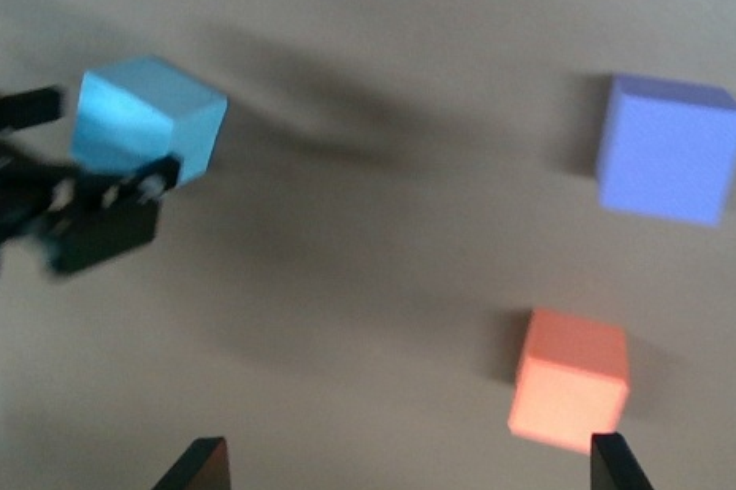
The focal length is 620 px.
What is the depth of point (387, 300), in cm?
45.8
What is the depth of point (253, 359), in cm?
51.0
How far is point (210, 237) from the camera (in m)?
0.466
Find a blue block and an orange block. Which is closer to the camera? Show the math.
Blue block: at (674, 133), depth ≈ 30.6 cm
Orange block: at (571, 390), depth ≈ 38.4 cm
Comparison: 30.6 < 38.4
Closer: blue block
